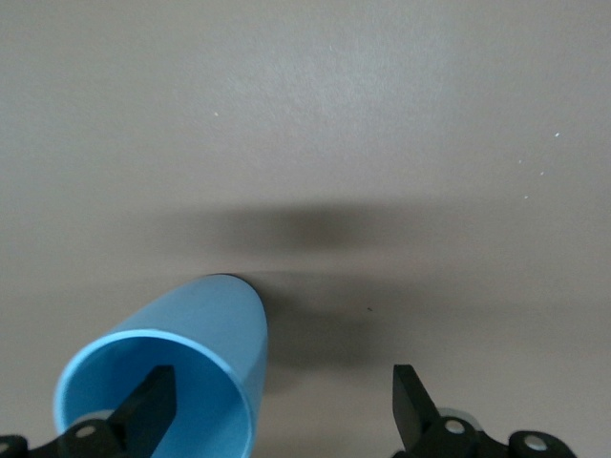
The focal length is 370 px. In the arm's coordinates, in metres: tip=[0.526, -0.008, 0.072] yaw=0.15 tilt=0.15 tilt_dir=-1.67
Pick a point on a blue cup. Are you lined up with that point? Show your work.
Blue cup: at (205, 334)
Where the gripper would land: (298, 293)
Gap right in the picture: about -0.031 m
Gap up in the picture: about 0.024 m (measured in the arm's xy plane; from this camera angle, the point appears below the landing spot)
Picture right, in the arm's axes = (cos(yaw), sin(yaw)) = (cos(0.15), sin(0.15)) = (0.989, 0.149)
Picture up, in the arm's axes = (-sin(yaw), cos(yaw)) = (-0.149, 0.989)
Move = gap right * picture right + gap up * picture up = -0.031 * (0.989, 0.149) + 0.024 * (-0.149, 0.989) = (-0.034, 0.019) m
New position = tip + move = (0.526, -0.008) + (-0.034, 0.019) = (0.492, 0.011) m
Length of the move = sqrt((-0.034)^2 + 0.019^2) = 0.039 m
Lined up (within 0.02 m)? 0.039 >= 0.02, so no
